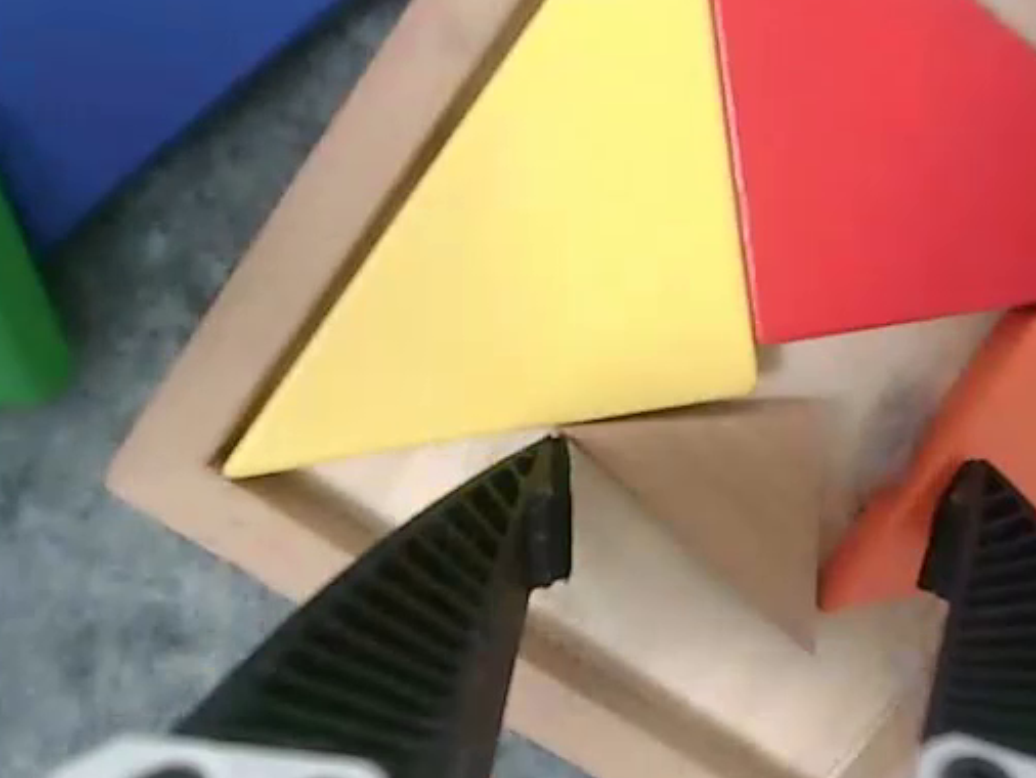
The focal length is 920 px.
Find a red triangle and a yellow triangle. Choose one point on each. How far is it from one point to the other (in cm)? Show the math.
Red triangle: at (932, 175), depth ≈ 11.7 cm
Yellow triangle: at (553, 281), depth ≈ 12.0 cm
Difference across the image ≈ 5.0 cm
Depth difference = 12.0 − 11.7 = 0.3 cm
Distance = √(difference across the image² + depth difference²) = √(5.0² + 0.3²) = 5.0 cm
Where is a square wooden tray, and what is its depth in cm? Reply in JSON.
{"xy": [654, 680], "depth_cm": 13.7}
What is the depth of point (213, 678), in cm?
13.3
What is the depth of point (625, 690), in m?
0.137
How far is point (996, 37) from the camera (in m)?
0.114
